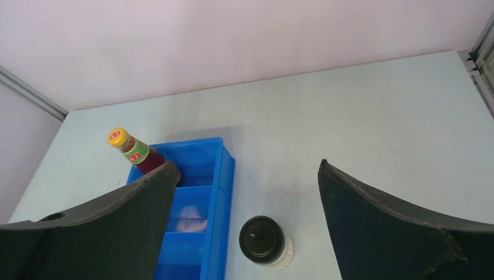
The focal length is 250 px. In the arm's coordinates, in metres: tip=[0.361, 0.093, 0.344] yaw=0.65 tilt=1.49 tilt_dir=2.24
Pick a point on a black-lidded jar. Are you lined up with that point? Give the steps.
Black-lidded jar: at (266, 245)
Where the gripper would land, going straight down: (307, 258)
Offset right in the image ~ -0.042 m
Offset up in the image ~ 0.002 m
Image right, in the arm's axes = (cos(yaw), sin(yaw)) = (cos(0.65), sin(0.65)) = (0.796, 0.605)
Image up, in the arm's axes = (-sin(yaw), cos(yaw)) = (-0.605, 0.796)
Move = offset right * image right + offset up * image up = -0.042 * (0.796, 0.605) + 0.002 * (-0.605, 0.796) = (-0.035, -0.024) m
Goal = tip + move = (0.361, 0.093) + (-0.035, -0.024) = (0.326, 0.069) m
Length of the move = sqrt((-0.035)**2 + (-0.024)**2) = 0.042 m
Lined up (within 0.02 m)? 0.042 >= 0.02, so no
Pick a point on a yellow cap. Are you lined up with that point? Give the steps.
Yellow cap: at (117, 139)
Where the gripper would land, going straight down: (307, 258)
Offset right in the image ~ -0.261 m
Offset up in the image ~ 0.159 m
Image right, in the arm's axes = (cos(yaw), sin(yaw)) = (cos(0.65), sin(0.65)) = (0.796, 0.605)
Image up, in the arm's axes = (-sin(yaw), cos(yaw)) = (-0.605, 0.796)
Move = offset right * image right + offset up * image up = -0.261 * (0.796, 0.605) + 0.159 * (-0.605, 0.796) = (-0.304, -0.031) m
Goal = tip + move = (0.361, 0.093) + (-0.304, -0.031) = (0.057, 0.062) m
Length of the move = sqrt((-0.304)**2 + (-0.031)**2) = 0.306 m
Lined up (within 0.02 m)? 0.306 >= 0.02, so no
